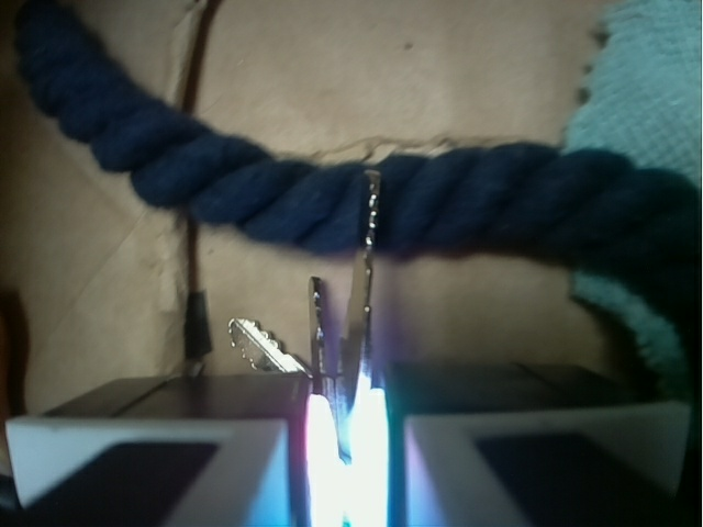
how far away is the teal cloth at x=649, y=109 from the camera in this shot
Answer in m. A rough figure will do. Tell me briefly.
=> It's about 0.06 m away.
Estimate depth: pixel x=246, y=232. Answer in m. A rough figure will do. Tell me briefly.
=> Roughly 0.08 m.
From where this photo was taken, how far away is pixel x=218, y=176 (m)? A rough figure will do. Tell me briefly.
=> It's 0.07 m away.
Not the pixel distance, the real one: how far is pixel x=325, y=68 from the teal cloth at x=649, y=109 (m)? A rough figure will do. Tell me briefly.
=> My estimate is 0.06 m.
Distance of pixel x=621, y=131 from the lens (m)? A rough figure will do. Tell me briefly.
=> It's roughly 0.06 m from the lens.
